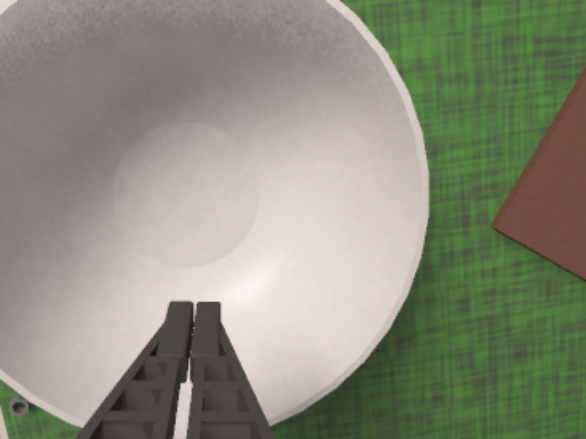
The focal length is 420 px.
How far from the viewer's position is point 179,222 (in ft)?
0.693

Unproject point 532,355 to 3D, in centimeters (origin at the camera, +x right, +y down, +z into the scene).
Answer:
(14.1, 8.2, 28.2)

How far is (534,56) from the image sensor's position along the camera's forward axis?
0.816 feet

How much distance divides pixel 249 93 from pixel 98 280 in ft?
0.382

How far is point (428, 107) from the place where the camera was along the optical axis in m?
0.239

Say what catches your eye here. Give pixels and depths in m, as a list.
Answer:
- bowl [171, 174]: 0.206 m
- nut [16, 407]: 0.207 m

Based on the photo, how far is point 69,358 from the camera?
168 millimetres

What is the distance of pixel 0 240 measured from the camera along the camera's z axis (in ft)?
0.525

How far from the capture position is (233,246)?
22.0 cm

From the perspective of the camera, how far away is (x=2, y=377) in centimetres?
14.1

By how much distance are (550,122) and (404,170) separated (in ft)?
0.427

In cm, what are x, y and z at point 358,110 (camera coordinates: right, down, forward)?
(2.6, -4.5, 18.3)

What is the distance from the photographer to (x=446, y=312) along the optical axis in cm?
26.2
